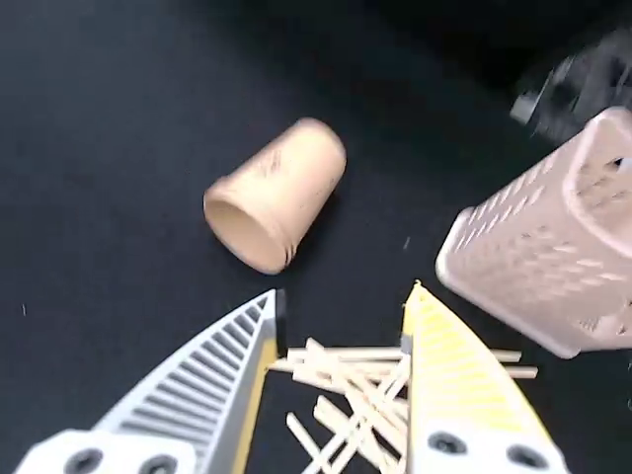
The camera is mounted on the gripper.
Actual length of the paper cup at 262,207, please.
0.127 metres.
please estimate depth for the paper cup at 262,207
0.313 metres.
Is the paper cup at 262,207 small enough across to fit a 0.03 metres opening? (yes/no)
No.
